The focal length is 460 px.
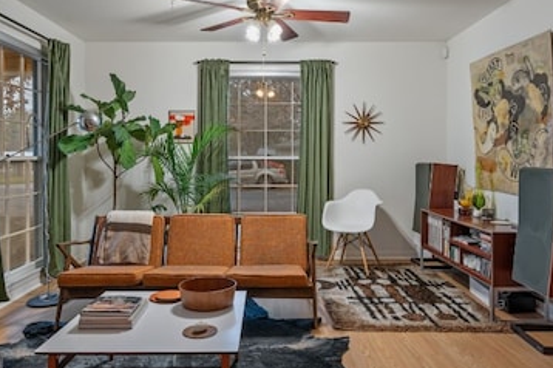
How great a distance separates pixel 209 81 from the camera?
18.2 feet

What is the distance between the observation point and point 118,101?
4.94 m

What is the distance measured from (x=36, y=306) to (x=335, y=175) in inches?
137

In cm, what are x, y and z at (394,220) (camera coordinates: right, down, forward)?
(145, 44, 575)

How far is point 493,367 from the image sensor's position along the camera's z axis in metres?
2.90

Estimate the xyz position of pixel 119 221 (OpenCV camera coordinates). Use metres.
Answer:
(-1.32, 0.31, 3.91)

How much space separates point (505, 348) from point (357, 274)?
1.96 meters

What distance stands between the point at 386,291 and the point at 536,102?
208 centimetres

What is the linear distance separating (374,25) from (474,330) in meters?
3.17

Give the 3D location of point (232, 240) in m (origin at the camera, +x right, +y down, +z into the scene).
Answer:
(-0.38, 0.47, 3.96)

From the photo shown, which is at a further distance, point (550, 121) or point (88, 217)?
point (88, 217)

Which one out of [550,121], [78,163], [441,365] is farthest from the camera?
[78,163]

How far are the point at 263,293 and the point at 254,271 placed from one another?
17 centimetres

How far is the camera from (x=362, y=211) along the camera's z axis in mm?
5361

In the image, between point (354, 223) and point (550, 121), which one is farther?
point (354, 223)

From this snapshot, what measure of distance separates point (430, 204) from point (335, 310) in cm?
195

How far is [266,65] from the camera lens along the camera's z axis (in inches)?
223

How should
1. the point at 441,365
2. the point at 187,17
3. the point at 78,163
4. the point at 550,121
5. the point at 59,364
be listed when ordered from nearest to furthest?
1. the point at 59,364
2. the point at 441,365
3. the point at 550,121
4. the point at 187,17
5. the point at 78,163

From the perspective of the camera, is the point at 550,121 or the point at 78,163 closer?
the point at 550,121

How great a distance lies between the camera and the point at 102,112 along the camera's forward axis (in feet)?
16.2

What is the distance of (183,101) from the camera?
5632mm

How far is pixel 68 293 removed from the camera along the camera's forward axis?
11.3 ft

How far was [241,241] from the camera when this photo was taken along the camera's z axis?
3948mm
